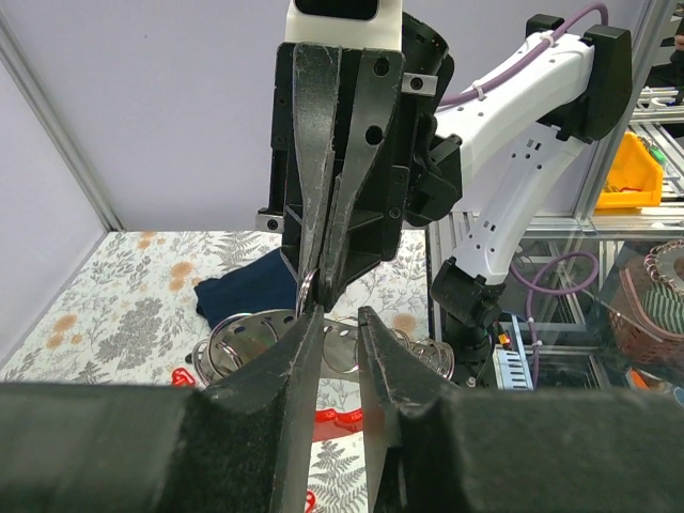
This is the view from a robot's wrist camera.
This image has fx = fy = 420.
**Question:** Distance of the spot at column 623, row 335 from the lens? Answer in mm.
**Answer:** 625 mm.

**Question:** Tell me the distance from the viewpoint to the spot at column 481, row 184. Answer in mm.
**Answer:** 824 mm.

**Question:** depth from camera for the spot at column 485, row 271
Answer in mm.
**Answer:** 514 mm.

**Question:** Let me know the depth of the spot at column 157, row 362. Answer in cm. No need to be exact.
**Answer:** 66 cm.

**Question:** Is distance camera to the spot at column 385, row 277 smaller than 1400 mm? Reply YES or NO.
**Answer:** YES.

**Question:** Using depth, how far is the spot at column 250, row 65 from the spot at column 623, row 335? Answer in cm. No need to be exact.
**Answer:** 74 cm.

